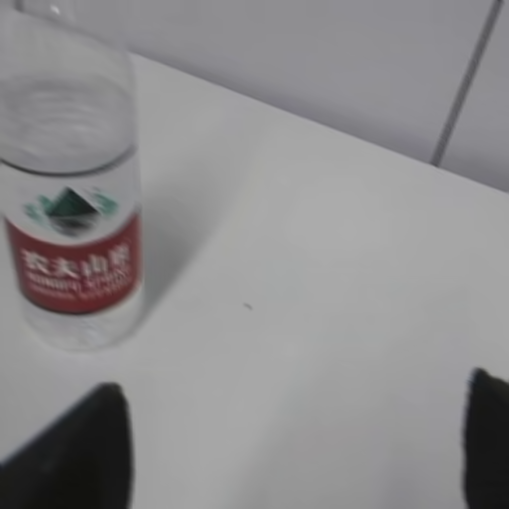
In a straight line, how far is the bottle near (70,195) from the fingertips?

~18.2 centimeters

